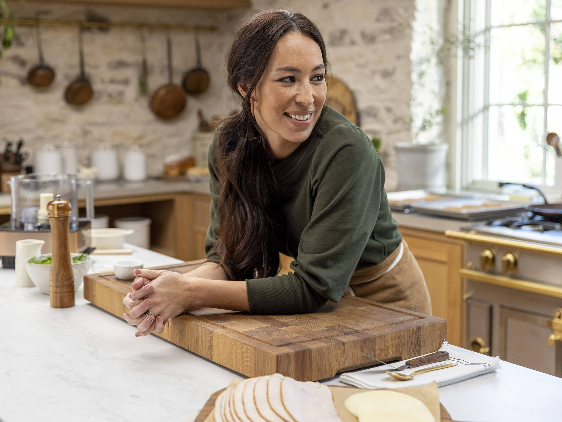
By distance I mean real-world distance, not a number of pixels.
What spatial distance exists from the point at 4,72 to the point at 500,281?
3.38m

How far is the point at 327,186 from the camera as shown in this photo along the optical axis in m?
1.42

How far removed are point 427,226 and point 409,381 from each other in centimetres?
171

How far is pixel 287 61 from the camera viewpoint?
4.69ft

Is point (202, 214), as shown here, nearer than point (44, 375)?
No

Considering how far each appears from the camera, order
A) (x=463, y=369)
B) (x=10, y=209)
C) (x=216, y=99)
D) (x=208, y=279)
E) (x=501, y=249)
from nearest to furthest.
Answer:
1. (x=463, y=369)
2. (x=208, y=279)
3. (x=501, y=249)
4. (x=10, y=209)
5. (x=216, y=99)

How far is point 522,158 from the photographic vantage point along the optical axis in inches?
134

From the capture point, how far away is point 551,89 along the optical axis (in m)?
3.22

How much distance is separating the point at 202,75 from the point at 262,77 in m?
3.52

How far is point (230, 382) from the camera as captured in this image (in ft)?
3.36

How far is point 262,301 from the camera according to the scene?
53.9 inches

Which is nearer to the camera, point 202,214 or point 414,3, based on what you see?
point 414,3

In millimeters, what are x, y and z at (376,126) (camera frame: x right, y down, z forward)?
(587, -516, 3801)

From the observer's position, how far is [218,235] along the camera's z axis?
1721mm

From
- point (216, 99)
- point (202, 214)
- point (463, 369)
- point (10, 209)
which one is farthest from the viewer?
point (216, 99)

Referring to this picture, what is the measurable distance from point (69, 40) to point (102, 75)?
322mm

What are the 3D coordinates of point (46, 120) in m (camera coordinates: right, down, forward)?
(-1.62, -0.62, 4.27)

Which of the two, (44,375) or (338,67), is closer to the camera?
(44,375)

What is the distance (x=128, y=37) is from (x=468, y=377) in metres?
4.02

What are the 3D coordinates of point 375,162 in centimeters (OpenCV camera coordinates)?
(22, -12, 146)

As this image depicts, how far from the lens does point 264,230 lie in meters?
1.60

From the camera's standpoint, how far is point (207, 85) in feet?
16.1

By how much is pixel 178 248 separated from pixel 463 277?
7.42 ft
